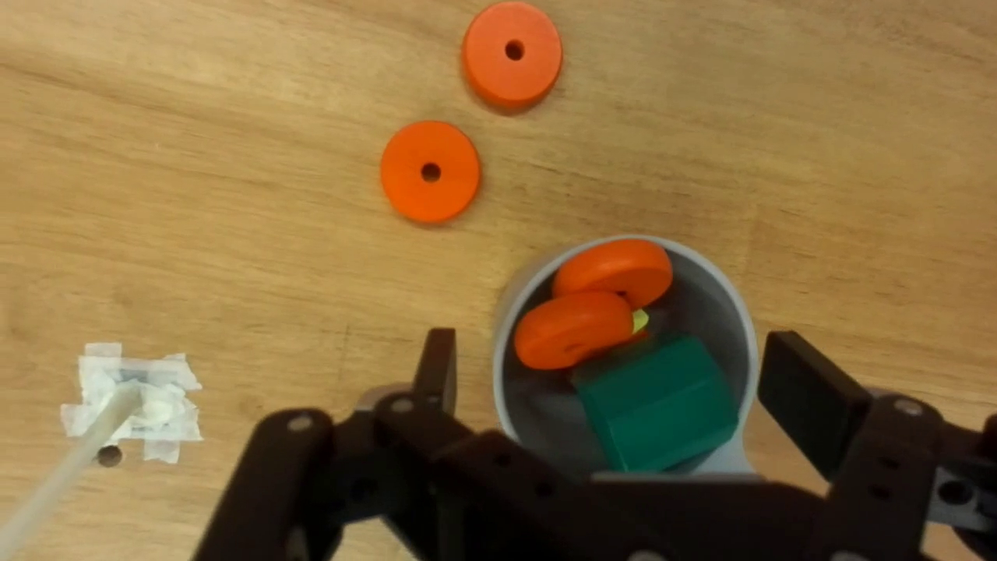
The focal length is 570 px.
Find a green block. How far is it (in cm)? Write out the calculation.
Position in the image: (662, 409)
Edges: (597, 437), (726, 380)
Apparent size = √((726 − 597)² + (437 − 380)²) = 141 px
Physical size ≈ 4.4 cm
Distance = focal length × physical size / apparent size = 570 × 4.4 / 141 = 17.8 cm
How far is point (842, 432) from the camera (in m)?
0.124
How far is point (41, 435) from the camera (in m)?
0.216
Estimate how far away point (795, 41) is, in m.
0.232
